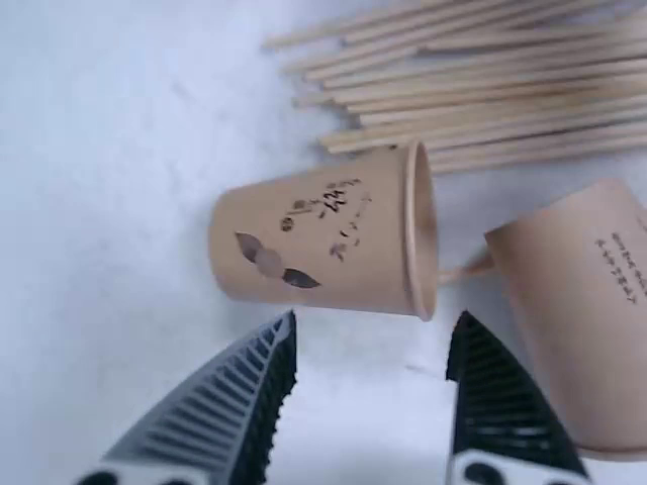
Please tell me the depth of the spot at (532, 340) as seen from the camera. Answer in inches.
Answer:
Depth: 6.5 inches.
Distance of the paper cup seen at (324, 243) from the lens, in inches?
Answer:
Estimated at 6.4 inches.
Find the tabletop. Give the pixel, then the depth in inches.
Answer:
(111, 131), 9.6 inches
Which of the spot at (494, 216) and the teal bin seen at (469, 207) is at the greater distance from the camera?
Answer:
No teal bin in view, so I can't say.
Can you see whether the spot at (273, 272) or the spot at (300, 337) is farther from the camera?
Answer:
The spot at (300, 337).
